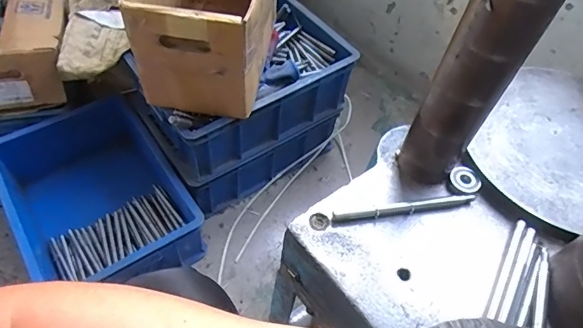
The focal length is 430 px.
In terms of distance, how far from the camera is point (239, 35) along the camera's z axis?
2.036 ft

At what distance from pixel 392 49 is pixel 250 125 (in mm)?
635

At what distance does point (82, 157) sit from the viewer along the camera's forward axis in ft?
3.241

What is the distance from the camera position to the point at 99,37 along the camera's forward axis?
0.867 meters

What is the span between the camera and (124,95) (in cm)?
97.6

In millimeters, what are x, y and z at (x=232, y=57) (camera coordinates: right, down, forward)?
(-89, -160, 652)

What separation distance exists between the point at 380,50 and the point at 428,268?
95.5cm

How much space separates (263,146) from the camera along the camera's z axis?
89.8 cm

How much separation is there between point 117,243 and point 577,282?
31.17 inches

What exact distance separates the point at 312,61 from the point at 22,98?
24.10 inches

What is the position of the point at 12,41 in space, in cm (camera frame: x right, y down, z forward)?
(-54.9, -24.1, 84.0)

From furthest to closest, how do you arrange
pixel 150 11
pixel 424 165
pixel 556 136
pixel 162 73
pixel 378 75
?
pixel 378 75, pixel 162 73, pixel 150 11, pixel 556 136, pixel 424 165

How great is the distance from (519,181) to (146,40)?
0.537m

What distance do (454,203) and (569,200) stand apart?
0.126 m

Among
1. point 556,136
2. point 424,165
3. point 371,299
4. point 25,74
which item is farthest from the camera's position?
point 25,74

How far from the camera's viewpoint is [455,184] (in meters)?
0.506

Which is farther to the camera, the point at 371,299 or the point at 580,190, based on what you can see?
the point at 580,190

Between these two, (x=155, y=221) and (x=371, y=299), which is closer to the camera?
(x=371, y=299)

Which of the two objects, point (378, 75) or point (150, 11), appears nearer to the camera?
point (150, 11)

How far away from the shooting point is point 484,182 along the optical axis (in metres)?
0.510

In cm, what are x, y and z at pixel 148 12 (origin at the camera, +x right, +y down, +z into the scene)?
(-20.2, -21.4, 60.8)

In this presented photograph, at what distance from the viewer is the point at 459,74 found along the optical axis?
400 millimetres

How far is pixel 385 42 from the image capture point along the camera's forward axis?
1269 millimetres
